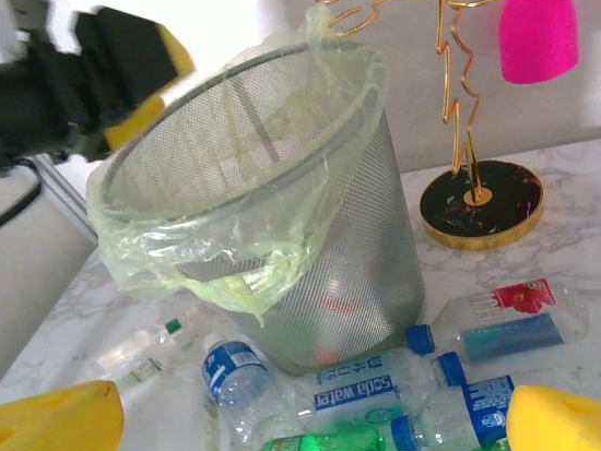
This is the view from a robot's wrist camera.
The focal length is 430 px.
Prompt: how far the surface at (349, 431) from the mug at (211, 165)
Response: I'd need a view that shows the mug, and this one doesn't.

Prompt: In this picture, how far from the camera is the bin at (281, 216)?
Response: about 27.6 centimetres

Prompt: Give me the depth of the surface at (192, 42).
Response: about 63.9 centimetres

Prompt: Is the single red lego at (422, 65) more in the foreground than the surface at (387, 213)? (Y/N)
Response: I can't find the single red lego in this picture.

